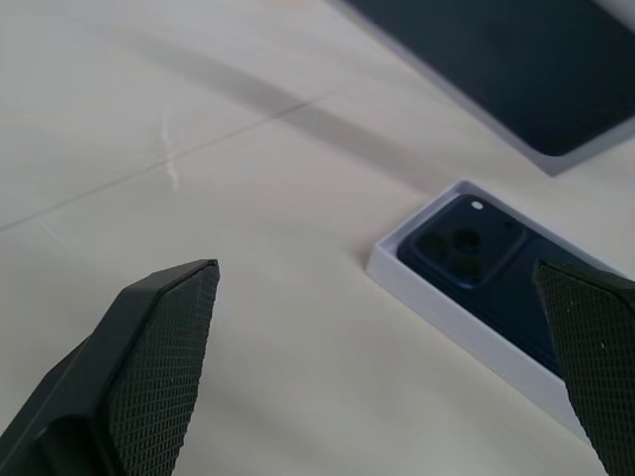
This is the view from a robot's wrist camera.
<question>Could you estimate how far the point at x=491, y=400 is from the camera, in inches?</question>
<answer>It's 7.4 in away.</answer>
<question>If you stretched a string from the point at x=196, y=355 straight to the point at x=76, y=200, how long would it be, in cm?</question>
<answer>Looks like 17.3 cm.</answer>
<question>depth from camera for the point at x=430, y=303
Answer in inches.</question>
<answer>Around 8.4 in.</answer>
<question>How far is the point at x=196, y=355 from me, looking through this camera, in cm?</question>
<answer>Somewhere near 8.9 cm.</answer>
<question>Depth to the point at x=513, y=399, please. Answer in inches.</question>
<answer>Somewhere near 7.5 in.</answer>
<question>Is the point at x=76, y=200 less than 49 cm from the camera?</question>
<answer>yes</answer>
